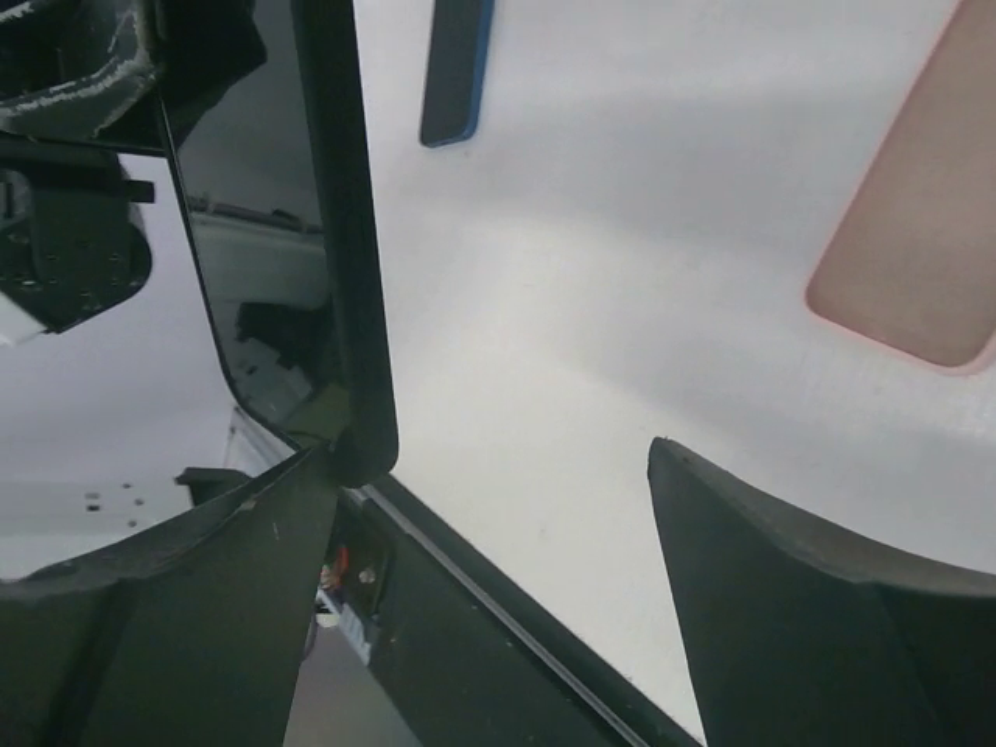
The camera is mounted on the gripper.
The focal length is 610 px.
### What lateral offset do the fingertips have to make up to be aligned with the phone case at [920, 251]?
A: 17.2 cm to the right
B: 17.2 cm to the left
A

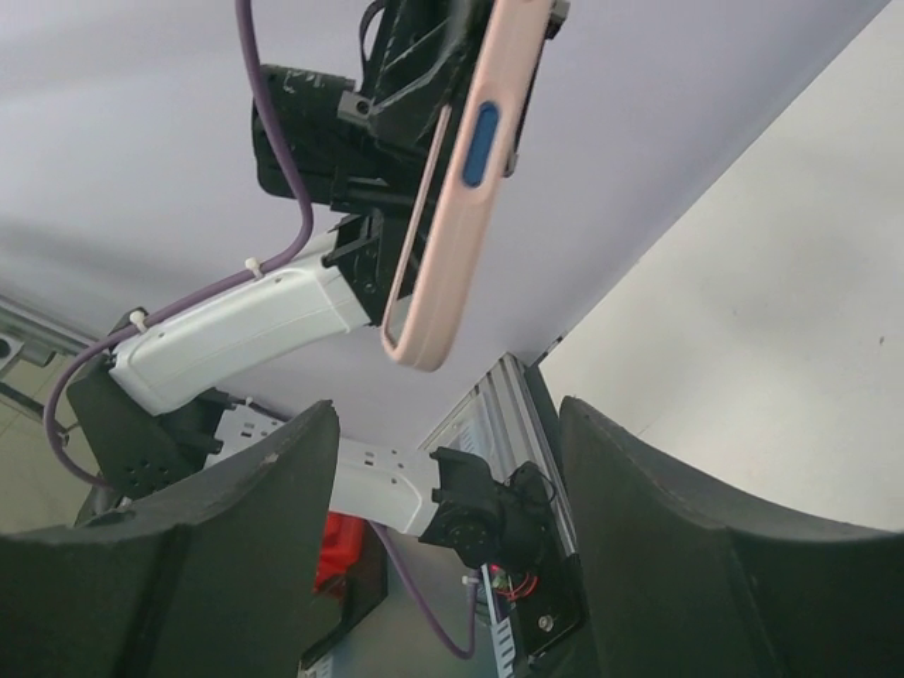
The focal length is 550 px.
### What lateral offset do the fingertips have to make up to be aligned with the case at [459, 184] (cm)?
0.3 cm to the right.

